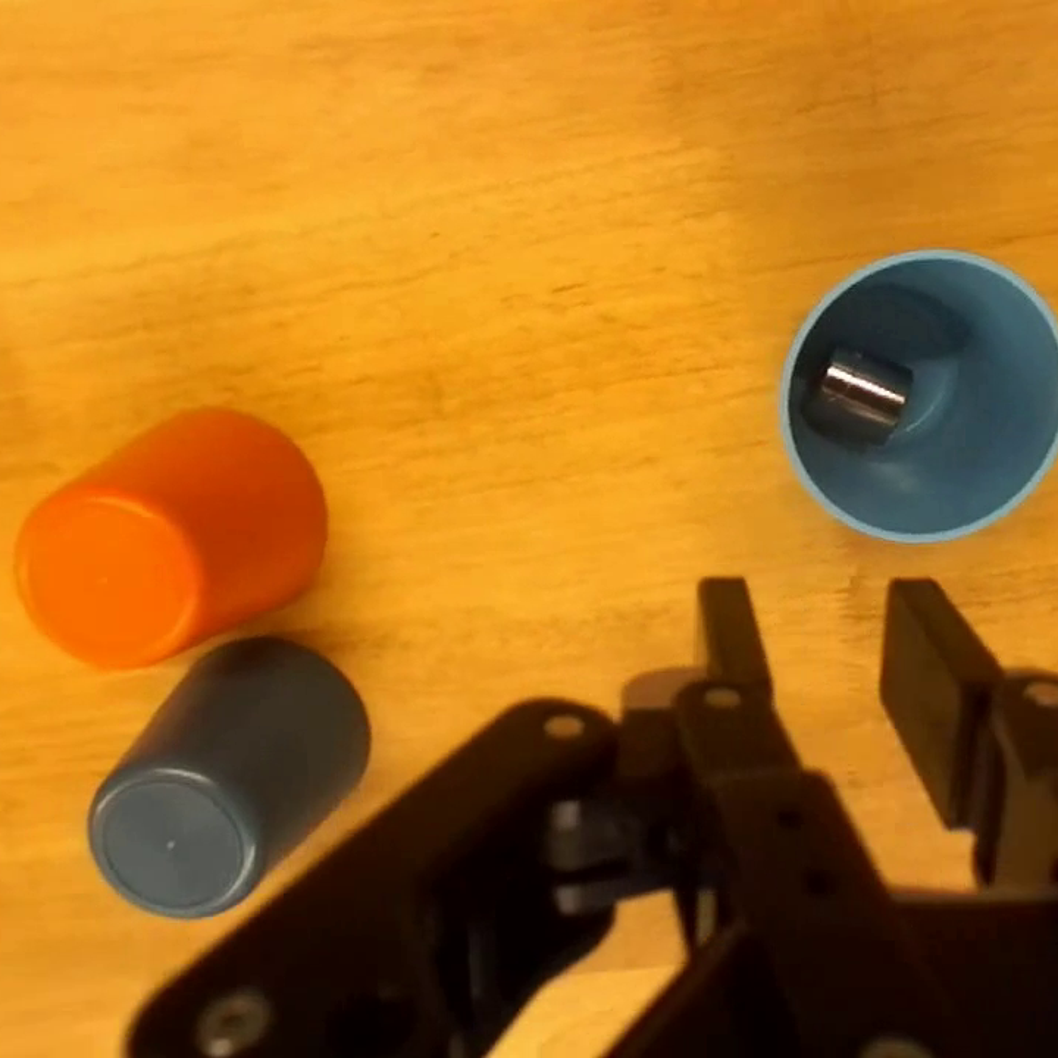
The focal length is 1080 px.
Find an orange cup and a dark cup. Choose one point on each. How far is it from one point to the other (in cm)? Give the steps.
Orange cup: at (181, 535), depth ≈ 30.8 cm
Dark cup: at (231, 772), depth ≈ 32.4 cm
Gap across the image ≈ 7.2 cm
Depth gap = 32.4 - 30.8 = 1.6 cm
Distance = √(gap across the image² + depth gap²) = √(7.2² + 1.6²) = 7.4 cm
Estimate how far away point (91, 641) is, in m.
0.316
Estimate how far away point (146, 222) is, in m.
0.369
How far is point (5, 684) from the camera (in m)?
0.418
